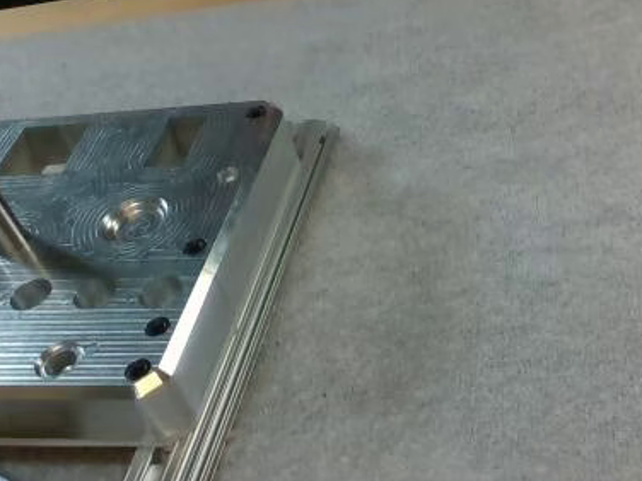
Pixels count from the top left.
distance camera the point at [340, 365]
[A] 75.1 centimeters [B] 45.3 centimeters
B
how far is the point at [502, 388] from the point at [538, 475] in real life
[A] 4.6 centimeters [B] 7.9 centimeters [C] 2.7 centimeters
A
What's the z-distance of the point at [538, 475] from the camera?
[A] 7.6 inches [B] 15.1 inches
B
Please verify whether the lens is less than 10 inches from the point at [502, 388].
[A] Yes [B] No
B
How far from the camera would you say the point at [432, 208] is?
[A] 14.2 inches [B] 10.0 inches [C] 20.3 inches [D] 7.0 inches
C
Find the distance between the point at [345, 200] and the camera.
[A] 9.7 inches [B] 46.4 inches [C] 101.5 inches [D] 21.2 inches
D
